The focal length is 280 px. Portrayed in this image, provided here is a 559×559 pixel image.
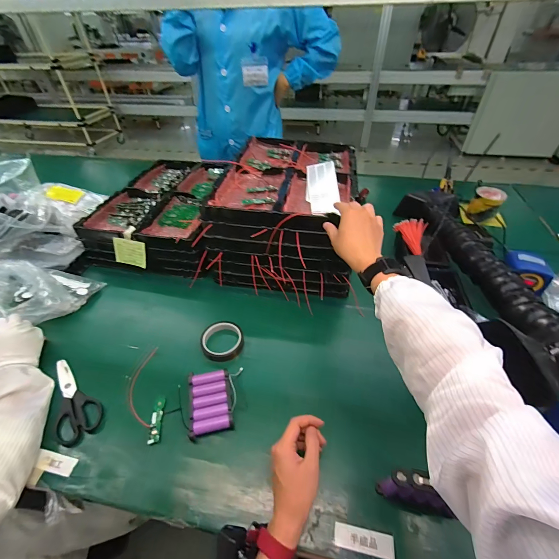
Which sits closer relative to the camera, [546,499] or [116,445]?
[546,499]

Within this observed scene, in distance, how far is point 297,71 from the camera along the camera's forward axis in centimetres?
112.5

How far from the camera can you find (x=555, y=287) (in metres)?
0.771

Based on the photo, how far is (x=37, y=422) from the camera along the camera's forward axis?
0.489 m

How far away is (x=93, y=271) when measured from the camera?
0.810 metres

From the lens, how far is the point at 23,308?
0.691 m

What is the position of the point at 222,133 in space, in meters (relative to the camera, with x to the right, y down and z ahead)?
(-0.257, -0.655, 1.276)

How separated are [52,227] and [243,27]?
37.32 inches

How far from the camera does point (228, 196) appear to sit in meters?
0.725

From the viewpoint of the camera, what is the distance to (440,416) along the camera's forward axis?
0.895 ft

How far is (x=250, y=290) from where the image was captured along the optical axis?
2.569ft

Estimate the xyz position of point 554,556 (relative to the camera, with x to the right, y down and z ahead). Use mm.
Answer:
(165, 166, 170)

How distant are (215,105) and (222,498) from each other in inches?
52.28

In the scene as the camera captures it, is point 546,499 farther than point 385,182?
No

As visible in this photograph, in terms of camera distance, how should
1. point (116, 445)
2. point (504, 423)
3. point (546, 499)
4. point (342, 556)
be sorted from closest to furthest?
point (546, 499), point (504, 423), point (342, 556), point (116, 445)

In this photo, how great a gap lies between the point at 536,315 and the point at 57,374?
953mm

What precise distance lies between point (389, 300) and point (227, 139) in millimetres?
1172

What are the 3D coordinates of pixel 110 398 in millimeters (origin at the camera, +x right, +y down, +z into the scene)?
(-325, 229, 549)

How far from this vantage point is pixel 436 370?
0.977ft

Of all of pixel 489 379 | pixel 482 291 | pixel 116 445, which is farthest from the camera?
pixel 482 291

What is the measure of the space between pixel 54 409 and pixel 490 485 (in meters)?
0.662

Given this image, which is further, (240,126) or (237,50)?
(240,126)

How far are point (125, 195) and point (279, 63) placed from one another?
31.41 inches
